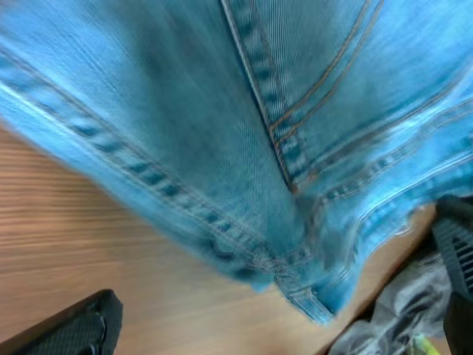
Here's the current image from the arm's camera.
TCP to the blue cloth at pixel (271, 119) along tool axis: 10.9 cm
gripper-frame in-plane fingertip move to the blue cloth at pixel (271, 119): left 0.7 cm and up 2.5 cm
